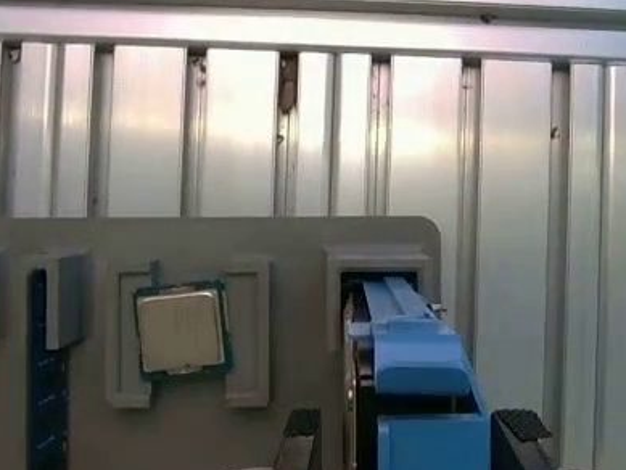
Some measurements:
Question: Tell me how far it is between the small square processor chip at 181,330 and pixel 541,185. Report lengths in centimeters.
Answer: 16.3

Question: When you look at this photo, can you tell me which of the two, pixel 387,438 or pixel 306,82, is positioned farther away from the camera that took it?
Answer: pixel 306,82

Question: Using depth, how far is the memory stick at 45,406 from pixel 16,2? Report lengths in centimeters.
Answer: 17.0

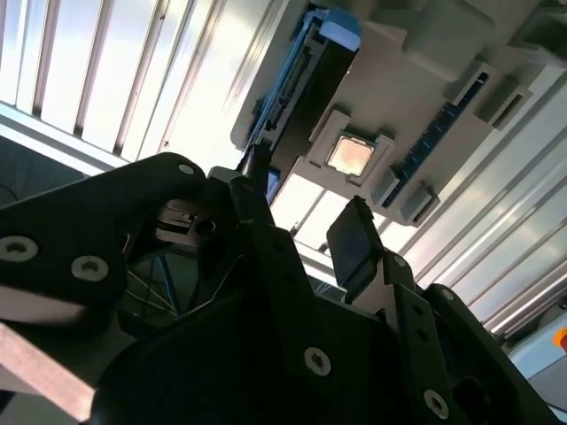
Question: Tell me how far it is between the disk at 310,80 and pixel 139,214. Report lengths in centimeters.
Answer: 10.3

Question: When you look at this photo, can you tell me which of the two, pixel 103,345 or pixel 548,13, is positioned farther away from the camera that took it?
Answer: pixel 548,13

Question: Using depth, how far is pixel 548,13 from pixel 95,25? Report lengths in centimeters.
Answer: 34.9

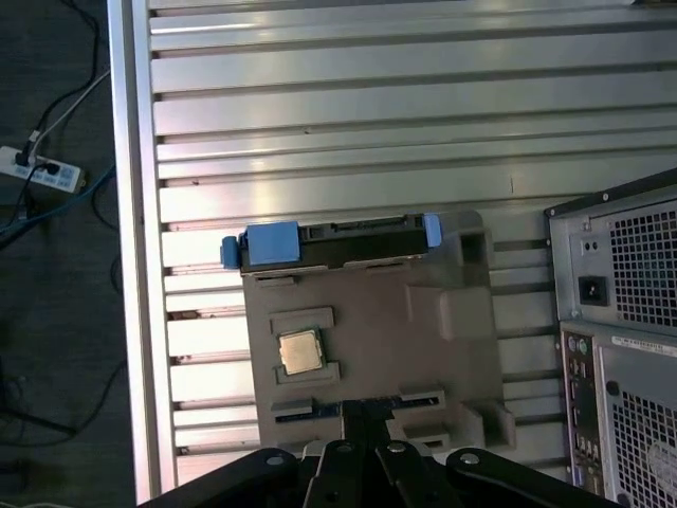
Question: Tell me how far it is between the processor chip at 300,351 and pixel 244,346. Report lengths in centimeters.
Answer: 5.5

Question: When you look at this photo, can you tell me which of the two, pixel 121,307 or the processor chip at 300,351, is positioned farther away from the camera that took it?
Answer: pixel 121,307

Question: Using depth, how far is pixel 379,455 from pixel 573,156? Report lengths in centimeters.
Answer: 37.7

